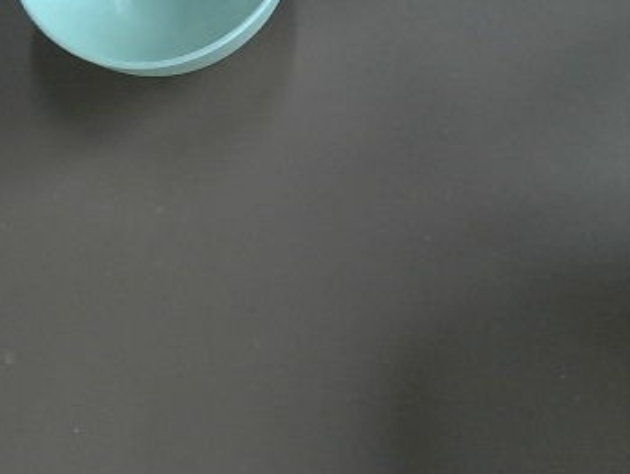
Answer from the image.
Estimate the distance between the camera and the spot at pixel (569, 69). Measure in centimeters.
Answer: 39.8 cm
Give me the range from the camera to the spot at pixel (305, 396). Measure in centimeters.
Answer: 38.6 cm
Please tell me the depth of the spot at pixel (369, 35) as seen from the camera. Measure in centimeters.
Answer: 40.8 cm
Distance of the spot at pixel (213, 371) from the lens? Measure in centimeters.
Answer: 39.2 cm
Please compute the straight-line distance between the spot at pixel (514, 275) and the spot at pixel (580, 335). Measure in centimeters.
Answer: 3.7 cm
